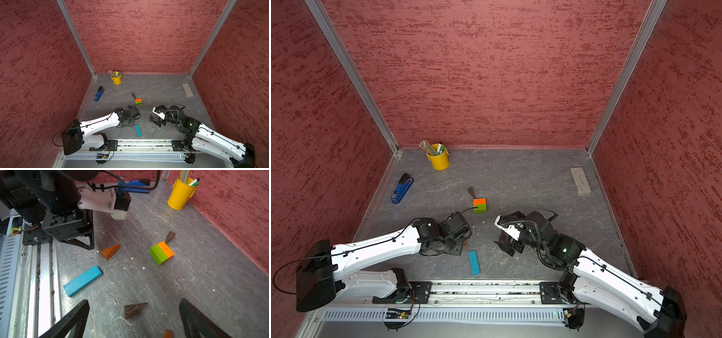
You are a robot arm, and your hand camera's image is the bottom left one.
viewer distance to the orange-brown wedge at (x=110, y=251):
28.8 cm.
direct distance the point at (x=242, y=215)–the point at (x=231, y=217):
3.5 cm.
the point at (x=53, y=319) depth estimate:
21.0 cm.
